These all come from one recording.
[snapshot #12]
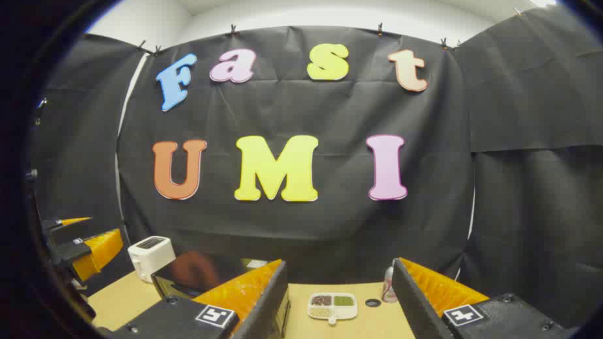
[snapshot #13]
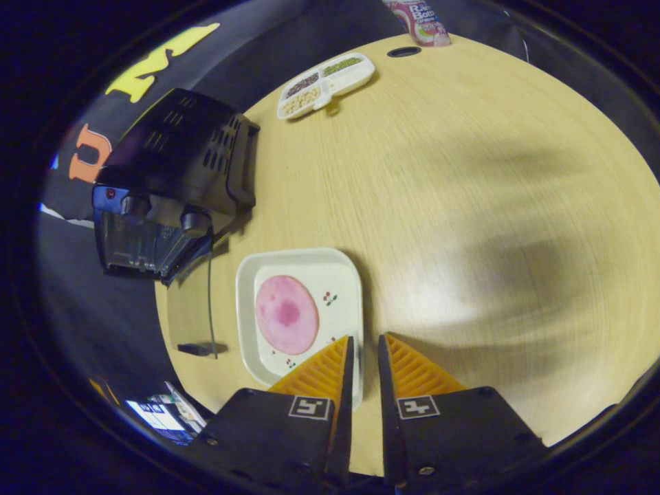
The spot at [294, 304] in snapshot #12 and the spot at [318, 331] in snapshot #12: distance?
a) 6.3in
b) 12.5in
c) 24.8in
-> a)
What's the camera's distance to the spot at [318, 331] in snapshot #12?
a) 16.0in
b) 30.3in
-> a)
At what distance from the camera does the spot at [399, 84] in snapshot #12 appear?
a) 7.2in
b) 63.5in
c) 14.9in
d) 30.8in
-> d)
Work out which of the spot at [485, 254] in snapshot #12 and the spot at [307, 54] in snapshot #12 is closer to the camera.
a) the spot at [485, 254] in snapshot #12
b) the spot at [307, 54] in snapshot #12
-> a)
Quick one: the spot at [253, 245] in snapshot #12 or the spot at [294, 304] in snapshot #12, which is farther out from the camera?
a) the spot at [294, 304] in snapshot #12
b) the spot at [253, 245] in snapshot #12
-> b)
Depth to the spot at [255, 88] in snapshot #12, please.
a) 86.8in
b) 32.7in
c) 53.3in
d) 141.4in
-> b)
